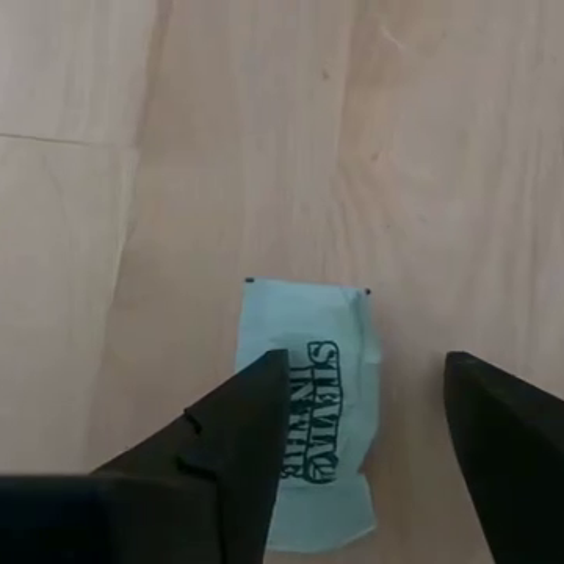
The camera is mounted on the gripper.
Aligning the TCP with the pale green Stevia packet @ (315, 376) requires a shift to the left.
